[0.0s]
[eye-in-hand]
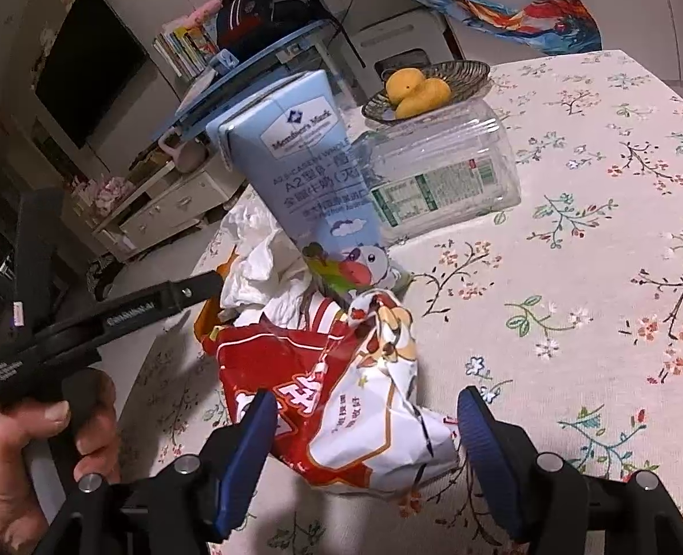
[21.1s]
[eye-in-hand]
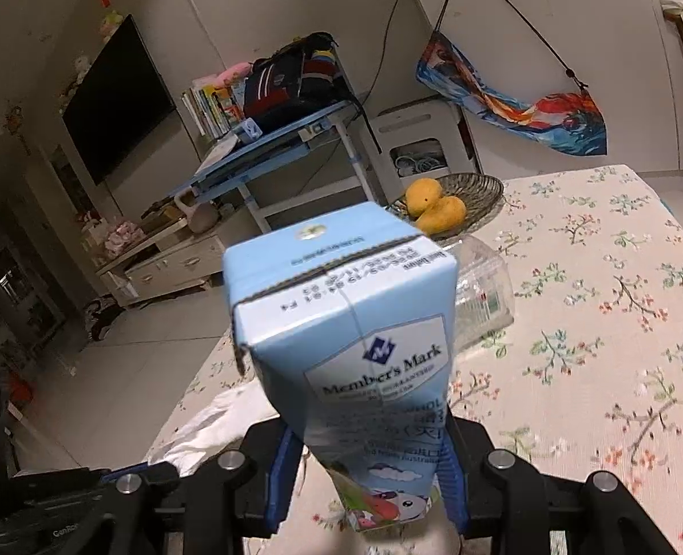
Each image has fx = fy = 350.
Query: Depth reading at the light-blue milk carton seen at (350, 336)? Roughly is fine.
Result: Approximately 63 mm
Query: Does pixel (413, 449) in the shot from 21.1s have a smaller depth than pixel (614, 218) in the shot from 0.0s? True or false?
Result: True
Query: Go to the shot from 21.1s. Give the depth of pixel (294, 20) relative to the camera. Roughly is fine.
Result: Approximately 1217 mm
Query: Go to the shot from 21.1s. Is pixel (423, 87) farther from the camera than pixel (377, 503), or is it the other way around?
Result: Pixel (423, 87)
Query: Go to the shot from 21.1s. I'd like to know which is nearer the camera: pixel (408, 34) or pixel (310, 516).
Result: Pixel (310, 516)
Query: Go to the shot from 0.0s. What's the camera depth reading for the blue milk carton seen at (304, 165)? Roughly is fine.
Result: Approximately 129 mm
